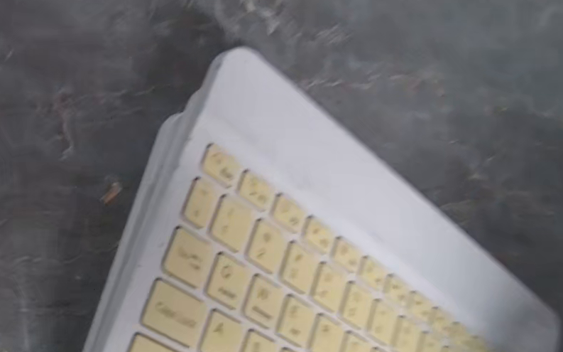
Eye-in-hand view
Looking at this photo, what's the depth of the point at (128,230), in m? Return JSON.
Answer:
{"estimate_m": 0.177}
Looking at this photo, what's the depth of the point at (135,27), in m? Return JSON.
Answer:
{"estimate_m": 0.192}
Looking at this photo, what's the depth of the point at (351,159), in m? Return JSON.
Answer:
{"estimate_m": 0.229}
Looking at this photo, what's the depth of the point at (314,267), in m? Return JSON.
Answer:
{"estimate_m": 0.208}
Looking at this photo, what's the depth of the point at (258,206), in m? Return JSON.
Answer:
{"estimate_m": 0.190}
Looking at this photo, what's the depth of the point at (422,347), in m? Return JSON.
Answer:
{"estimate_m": 0.250}
